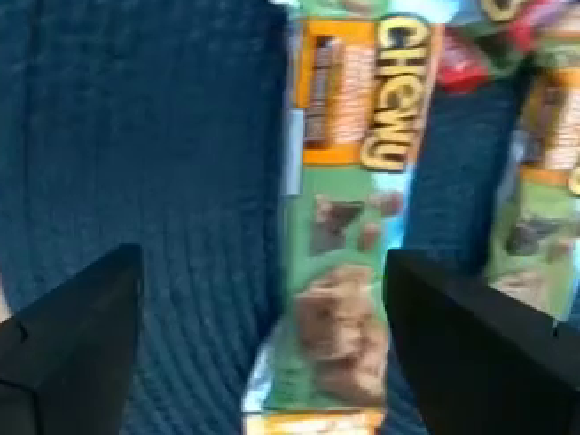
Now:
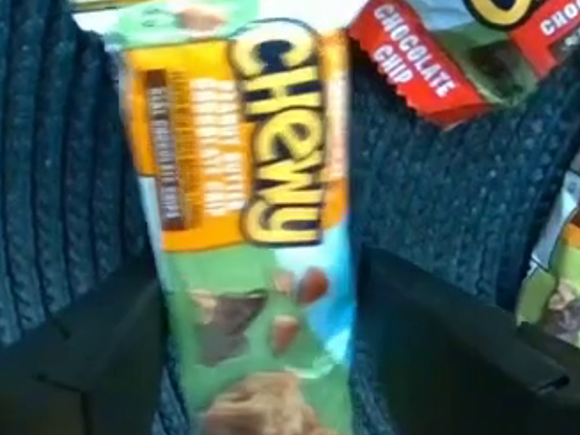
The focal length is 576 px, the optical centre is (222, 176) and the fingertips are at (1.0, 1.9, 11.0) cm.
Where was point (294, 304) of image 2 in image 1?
[379, 215]
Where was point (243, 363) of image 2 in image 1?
[337, 256]
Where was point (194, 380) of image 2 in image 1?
[298, 266]
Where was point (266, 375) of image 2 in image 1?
[351, 267]
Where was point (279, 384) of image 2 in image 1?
[359, 275]
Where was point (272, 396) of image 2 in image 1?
[350, 286]
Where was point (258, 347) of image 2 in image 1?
[349, 245]
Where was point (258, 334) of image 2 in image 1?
[351, 235]
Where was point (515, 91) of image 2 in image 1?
[507, 65]
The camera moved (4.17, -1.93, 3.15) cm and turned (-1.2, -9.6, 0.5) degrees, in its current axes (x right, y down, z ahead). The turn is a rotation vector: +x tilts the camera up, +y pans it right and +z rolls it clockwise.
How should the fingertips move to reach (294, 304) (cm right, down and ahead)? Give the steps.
Same point in image 1: (379, 215)
Lens distortion: small
With the camera's turn undone = (379, 215) rotated by (1.2, 9.6, -0.5) degrees = (489, 203)
Shift in x = 489 - 294 = 195 px
Pixels from centre = 489 - 222 = 267 px
Depth = (focal length · move right - pixels from centre · move ahead) / shift = (576 · 4.17 - 267 · 3.15) / 195 = (2401.92 - 841.05) / 195 = 1560.87 / 195 = 8.0 cm
Right of the camera = (x - centre x) · depth / focal length = (294 - 222) · 8.0 / 576 = 1.0 cm
Down from the camera = (y - centre y) · depth / focal length = (304 - 176) · 8.0 / 576 = 1.8 cm
Offset = (right, down, depth) - fingertips = (1.0, 1.8, 8.0) - (1.0, 1.9, 11.0) = (0.0, -0.1, -3.0) cm
Between the fingers? maybe
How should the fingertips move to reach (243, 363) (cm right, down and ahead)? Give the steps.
Same point in image 1: (337, 256)
Lens distortion: small
With the camera's turn undone = (337, 256) rotated by (1.2, 9.6, -0.5) degrees = (442, 246)
Shift in x = 442 - 243 = 199 px
Pixels from centre = 442 - 222 = 220 px
Depth = (focal length · move right - pixels from centre · move ahead) / shift = (576 · 4.17 - 220 · 3.15) / 199 = (2401.92 - 693) / 199 = 1708.92 / 199 = 8.6 cm
Right of the camera = (x - centre x) · depth / focal length = (243 - 222) · 8.6 / 576 = 0.3 cm
Down from the camera = (y - centre y) · depth / focal length = (363 - 176) · 8.6 / 576 = 2.8 cm
Offset = (right, down, depth) - fingertips = (0.3, 2.8, 8.6) - (1.0, 1.9, 11.0) = (-0.7, 0.9, -2.4) cm
Between the fingers? maybe
